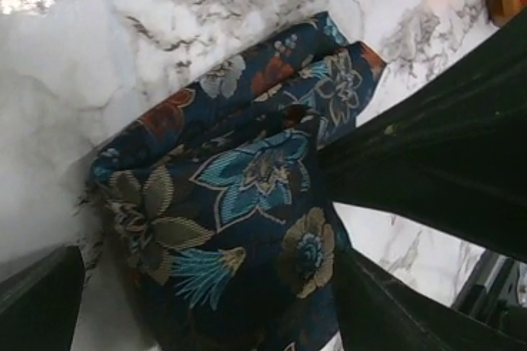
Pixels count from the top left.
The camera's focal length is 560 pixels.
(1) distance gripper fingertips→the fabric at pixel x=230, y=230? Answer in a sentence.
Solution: The gap between the jaw tips and the fabric is about 1.8 centimetres.
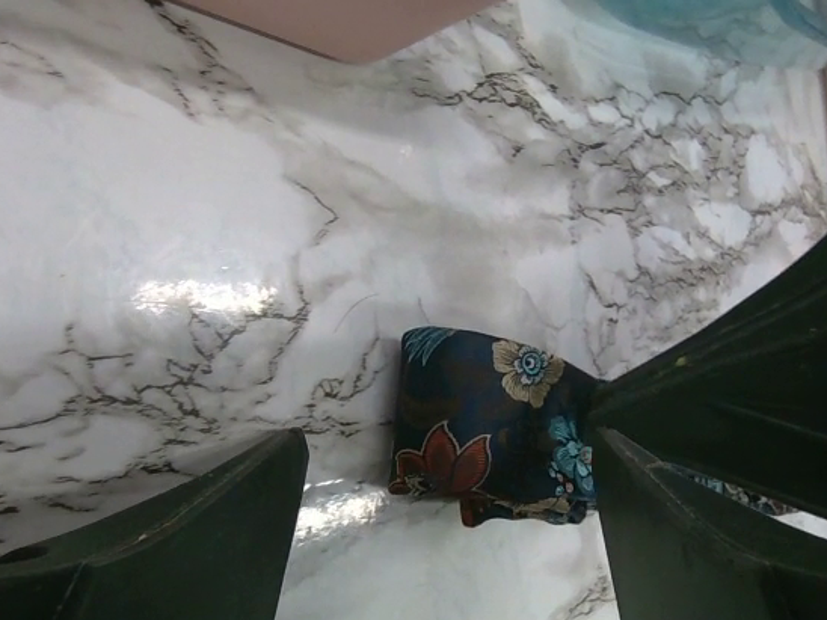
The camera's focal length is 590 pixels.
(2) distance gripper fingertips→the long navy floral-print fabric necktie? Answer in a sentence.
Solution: The gap between the jaw tips and the long navy floral-print fabric necktie is about 1.8 centimetres.
